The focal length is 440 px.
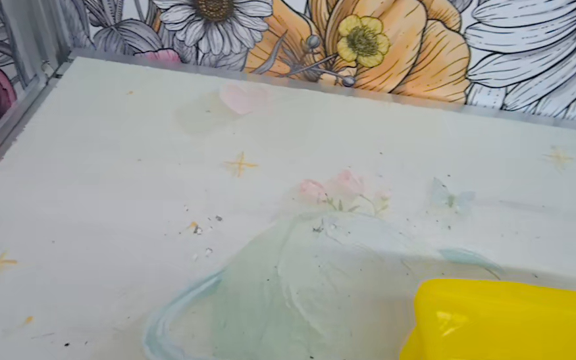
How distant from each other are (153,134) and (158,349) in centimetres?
20.2

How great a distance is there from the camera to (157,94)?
466 mm

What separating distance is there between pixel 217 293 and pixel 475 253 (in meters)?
0.213

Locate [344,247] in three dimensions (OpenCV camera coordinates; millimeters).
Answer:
(46, 51, 358)

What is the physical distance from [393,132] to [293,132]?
0.104m

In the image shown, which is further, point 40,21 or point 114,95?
point 40,21

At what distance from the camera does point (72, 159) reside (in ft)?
1.289

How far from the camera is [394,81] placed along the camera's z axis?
1.724 feet

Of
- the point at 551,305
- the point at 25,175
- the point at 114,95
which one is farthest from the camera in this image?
the point at 114,95

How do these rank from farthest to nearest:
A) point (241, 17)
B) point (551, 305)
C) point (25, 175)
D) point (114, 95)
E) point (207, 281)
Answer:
1. point (241, 17)
2. point (114, 95)
3. point (25, 175)
4. point (207, 281)
5. point (551, 305)

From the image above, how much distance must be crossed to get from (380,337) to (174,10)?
389 mm

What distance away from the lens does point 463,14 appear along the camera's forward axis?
0.463m

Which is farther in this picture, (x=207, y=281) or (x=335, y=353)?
(x=207, y=281)

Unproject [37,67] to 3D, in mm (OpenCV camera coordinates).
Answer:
(-285, -120, 513)

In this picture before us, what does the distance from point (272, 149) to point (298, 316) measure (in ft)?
0.543

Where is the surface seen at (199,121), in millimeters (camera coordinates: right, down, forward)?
(-88, -54, 443)

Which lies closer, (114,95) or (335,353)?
(335,353)

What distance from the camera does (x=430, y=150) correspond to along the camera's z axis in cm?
44.6

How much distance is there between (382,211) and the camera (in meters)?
0.387

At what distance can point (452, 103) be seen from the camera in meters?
0.532

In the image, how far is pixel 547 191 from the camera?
42.3 cm

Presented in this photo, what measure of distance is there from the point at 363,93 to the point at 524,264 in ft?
0.805

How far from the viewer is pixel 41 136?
409 mm
